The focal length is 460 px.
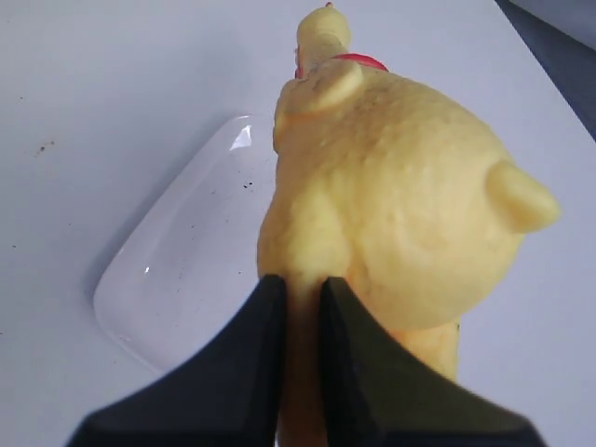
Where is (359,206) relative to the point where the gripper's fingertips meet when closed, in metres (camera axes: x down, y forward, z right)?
(-0.033, 0.006, 0.016)

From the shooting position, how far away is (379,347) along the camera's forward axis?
8.1 centimetres

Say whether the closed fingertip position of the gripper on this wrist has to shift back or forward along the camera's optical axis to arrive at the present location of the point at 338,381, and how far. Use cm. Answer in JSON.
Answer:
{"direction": "back", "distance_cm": 4.4}

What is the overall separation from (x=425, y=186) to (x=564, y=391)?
35.7cm

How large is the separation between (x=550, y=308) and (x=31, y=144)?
0.477 metres

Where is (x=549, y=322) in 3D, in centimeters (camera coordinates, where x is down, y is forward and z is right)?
(10.4, 40.8, 22.3)

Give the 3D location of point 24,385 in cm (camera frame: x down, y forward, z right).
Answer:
(12.6, 32.3, -19.0)

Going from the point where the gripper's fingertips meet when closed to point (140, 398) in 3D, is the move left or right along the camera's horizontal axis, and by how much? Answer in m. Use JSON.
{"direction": "left", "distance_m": 0.022}

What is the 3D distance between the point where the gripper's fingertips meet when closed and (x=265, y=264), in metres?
0.021

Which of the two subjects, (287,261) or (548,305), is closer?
(287,261)

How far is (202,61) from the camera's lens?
46.5 cm

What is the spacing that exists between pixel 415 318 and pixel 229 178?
0.304 m

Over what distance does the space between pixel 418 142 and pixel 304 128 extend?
0.038 meters

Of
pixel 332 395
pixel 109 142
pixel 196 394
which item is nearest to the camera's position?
pixel 196 394

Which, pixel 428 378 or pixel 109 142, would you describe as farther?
pixel 109 142

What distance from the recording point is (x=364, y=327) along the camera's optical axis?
0.089 m

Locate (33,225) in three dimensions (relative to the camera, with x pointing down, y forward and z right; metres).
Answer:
(0.017, 0.370, -0.210)

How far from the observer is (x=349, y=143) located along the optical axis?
13.3 centimetres

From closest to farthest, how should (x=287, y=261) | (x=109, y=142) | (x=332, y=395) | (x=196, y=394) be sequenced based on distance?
1. (x=196, y=394)
2. (x=332, y=395)
3. (x=287, y=261)
4. (x=109, y=142)

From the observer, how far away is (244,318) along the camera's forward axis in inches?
3.60

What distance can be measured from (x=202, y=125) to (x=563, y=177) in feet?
1.217

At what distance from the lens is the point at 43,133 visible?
40.4 cm

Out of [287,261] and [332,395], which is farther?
[287,261]

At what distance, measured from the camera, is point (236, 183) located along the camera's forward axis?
414 millimetres

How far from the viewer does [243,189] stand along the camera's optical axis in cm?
41.3

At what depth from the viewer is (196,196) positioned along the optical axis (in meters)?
0.403

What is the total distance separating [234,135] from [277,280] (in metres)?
0.337
